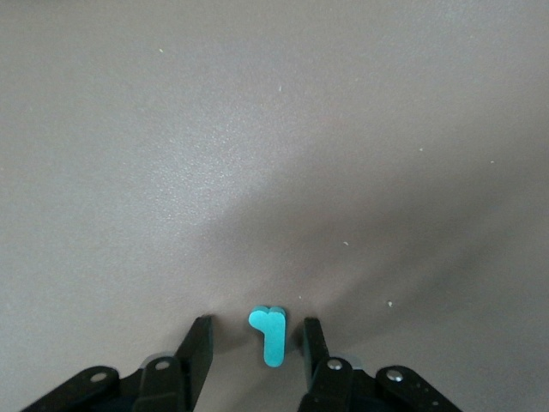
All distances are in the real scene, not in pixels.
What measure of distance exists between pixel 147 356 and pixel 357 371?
0.324 ft

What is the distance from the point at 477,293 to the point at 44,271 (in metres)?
0.20

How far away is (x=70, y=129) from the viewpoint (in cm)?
15.4

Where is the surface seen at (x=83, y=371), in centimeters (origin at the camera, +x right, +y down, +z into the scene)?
(-6.3, 5.3, 10.8)

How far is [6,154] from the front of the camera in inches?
6.11

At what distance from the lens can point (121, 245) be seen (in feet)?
0.51

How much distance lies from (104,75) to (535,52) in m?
0.20

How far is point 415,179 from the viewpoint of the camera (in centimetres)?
15.1

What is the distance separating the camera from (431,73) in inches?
5.84

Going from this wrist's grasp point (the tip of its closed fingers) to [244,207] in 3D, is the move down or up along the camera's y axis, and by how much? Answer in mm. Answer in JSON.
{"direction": "up", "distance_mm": 63}

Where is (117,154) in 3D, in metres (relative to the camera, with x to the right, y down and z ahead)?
(-0.074, -0.026, 0.154)

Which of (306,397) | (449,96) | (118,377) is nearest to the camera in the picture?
(306,397)

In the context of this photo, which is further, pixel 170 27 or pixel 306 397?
pixel 170 27

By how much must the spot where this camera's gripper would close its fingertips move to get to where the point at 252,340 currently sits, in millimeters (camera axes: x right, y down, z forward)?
(-1, -1, -8)

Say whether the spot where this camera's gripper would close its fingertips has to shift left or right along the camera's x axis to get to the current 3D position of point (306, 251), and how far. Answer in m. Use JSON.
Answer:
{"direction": "right", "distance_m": 0.024}

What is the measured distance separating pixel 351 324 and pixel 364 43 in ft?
0.42

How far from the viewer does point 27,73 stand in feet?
0.50

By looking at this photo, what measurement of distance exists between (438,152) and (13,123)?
197 millimetres

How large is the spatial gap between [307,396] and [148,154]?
0.12 metres

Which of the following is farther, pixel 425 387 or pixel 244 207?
pixel 244 207

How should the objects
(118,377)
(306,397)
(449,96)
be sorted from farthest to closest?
1. (449,96)
2. (118,377)
3. (306,397)

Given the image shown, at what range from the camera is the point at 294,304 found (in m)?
0.15

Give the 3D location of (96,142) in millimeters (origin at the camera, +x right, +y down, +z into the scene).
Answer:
(-84, -31, 154)

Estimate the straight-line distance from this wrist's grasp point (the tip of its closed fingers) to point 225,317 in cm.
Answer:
2.0

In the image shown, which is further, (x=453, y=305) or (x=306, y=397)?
(x=453, y=305)

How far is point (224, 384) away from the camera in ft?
0.52

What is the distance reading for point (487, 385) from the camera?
154 mm
